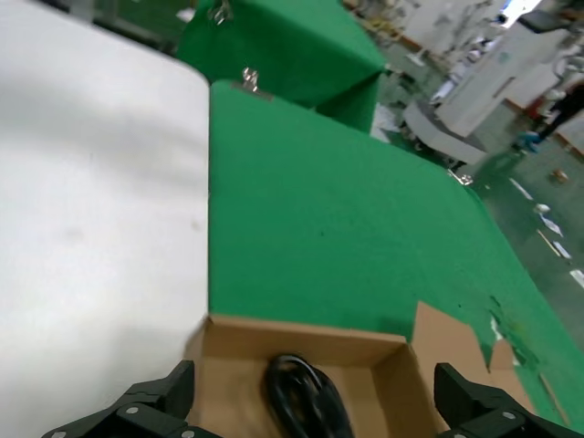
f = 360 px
depth of the point at (x=105, y=368)
[m]
Depth: 0.228 metres.

What's the camera depth reading for the point at (x=360, y=163)? [m]
Depth: 0.605 metres.

Camera distance of the point at (x=76, y=97)? [m]
It's about 0.387 metres away.

Which object has the greater depth, the point at (x=443, y=48) or the point at (x=265, y=163)?
The point at (x=443, y=48) sits farther back.

What's the depth to the point at (x=370, y=15)? [m]
I'd say 5.307 metres.

The point at (x=361, y=109) is how far from the camera? [m]
Depth: 1.199 metres.

